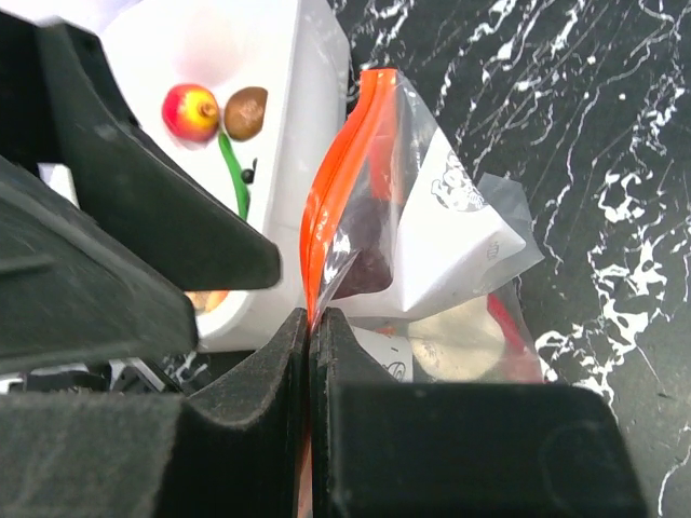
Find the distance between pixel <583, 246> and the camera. About 0.345 m
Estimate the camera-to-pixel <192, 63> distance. About 0.608 m
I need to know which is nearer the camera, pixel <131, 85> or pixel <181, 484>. Pixel <181, 484>
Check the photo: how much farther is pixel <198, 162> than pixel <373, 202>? About 0.490 m
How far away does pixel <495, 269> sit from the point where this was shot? About 0.146 m
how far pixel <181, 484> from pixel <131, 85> About 0.653 m
